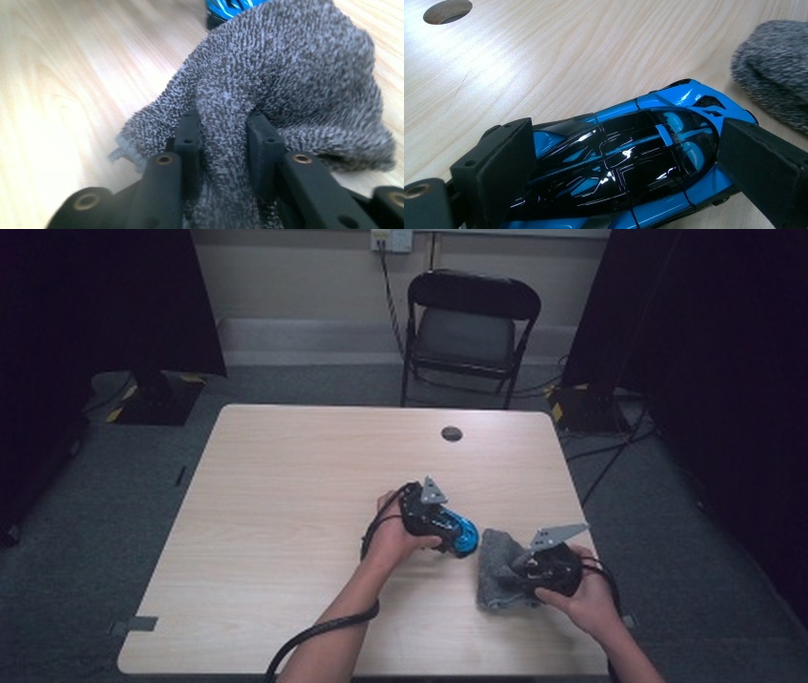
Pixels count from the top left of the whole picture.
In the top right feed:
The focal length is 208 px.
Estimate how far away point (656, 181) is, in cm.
8.6
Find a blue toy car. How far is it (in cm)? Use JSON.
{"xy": [633, 162], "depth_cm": 8.8}
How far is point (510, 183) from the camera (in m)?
0.067
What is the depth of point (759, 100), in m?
0.137
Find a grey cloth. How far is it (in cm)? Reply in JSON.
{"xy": [776, 81], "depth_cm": 12.3}
